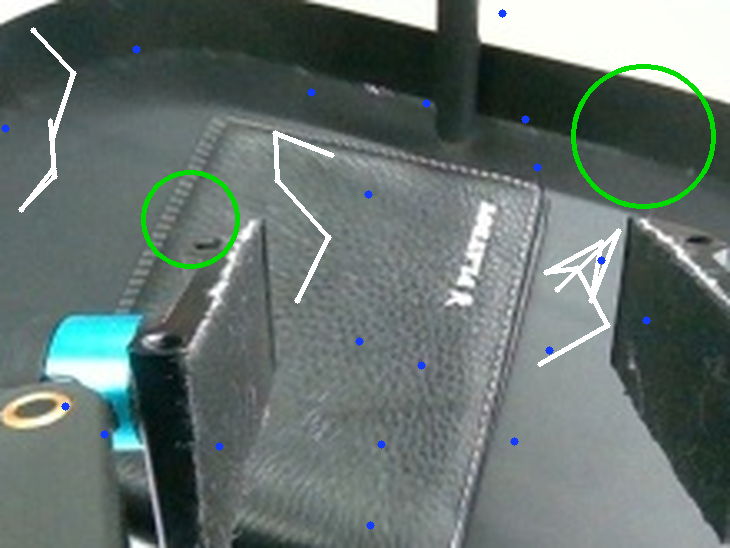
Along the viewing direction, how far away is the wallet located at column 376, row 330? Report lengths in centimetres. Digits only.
17.8

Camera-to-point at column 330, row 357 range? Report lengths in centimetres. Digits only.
17.5

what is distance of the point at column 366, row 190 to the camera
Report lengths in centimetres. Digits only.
19.9

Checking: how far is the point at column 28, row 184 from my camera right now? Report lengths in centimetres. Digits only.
22.0

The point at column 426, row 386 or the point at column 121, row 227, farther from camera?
point at column 121, row 227

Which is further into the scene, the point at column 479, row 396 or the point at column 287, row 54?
point at column 287, row 54

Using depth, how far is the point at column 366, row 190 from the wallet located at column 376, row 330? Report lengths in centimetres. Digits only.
4.2

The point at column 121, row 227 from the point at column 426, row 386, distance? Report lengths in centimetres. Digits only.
10.3

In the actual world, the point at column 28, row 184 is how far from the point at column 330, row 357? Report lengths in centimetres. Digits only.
11.3

